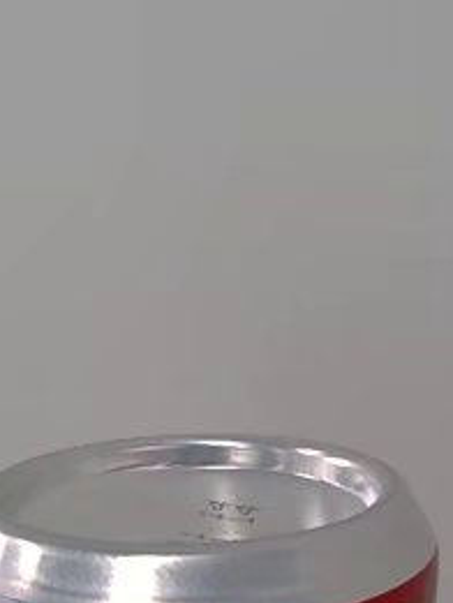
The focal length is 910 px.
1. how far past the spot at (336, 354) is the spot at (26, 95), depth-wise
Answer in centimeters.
3.7
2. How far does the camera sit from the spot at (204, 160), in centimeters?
22.7
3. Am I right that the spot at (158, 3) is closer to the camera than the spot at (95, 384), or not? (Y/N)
Y.
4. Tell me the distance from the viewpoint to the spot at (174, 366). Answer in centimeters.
24.5
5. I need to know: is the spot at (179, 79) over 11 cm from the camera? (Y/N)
Y.
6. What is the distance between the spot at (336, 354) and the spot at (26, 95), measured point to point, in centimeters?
11.2
